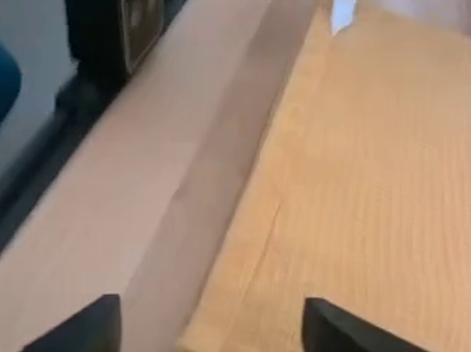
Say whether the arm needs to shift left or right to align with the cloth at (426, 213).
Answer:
right
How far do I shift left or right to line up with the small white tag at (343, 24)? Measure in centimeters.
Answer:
right: 8.9 cm
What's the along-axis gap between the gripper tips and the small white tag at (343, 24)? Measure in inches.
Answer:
~7.5 in
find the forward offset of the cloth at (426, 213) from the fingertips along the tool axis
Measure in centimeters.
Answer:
~8.0 cm
